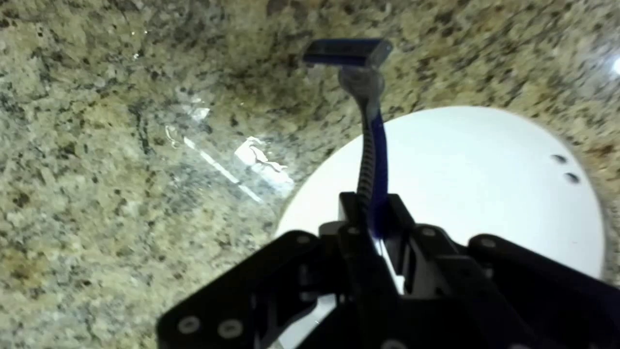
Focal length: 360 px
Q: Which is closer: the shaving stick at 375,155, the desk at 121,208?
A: the shaving stick
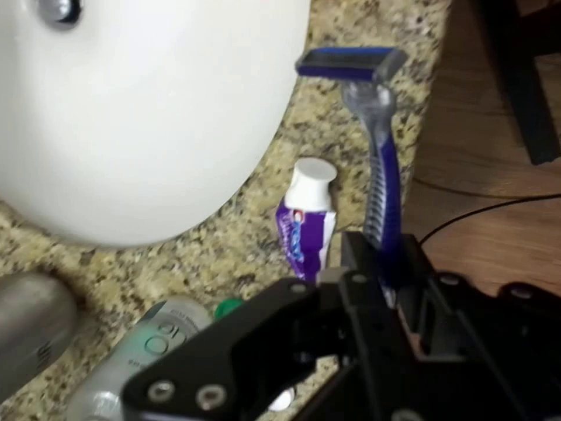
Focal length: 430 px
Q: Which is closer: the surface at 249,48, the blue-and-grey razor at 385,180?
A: the blue-and-grey razor at 385,180
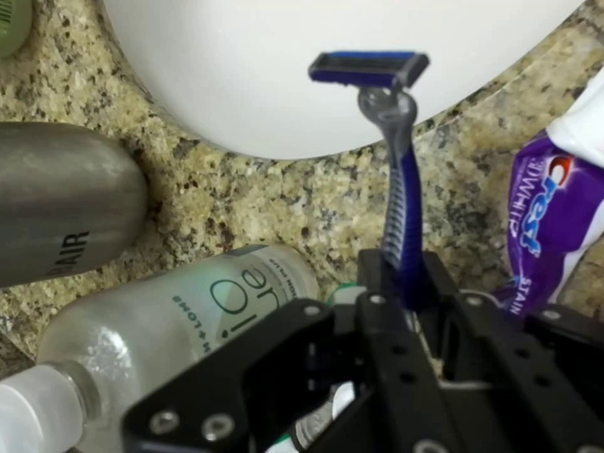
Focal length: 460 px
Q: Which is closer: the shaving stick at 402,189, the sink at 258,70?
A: the shaving stick
